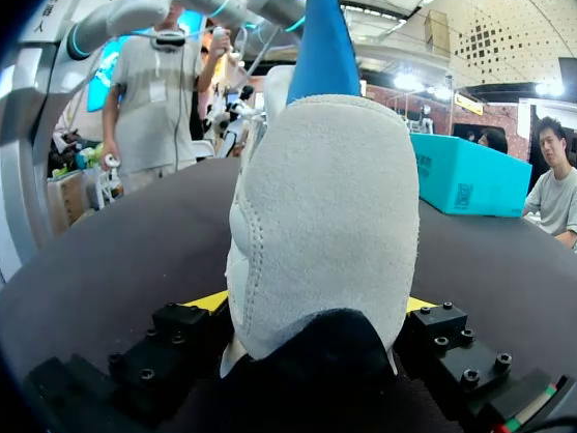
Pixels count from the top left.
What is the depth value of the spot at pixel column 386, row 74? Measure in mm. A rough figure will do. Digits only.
4887
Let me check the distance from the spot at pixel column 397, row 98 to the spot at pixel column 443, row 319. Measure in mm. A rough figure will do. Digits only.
6718
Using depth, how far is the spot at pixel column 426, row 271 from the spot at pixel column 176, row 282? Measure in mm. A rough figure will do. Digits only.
226
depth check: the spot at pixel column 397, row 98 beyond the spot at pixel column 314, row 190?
Yes.
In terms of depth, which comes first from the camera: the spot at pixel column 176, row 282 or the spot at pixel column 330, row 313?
spot at pixel column 330, row 313
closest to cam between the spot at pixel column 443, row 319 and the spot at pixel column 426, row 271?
spot at pixel column 443, row 319
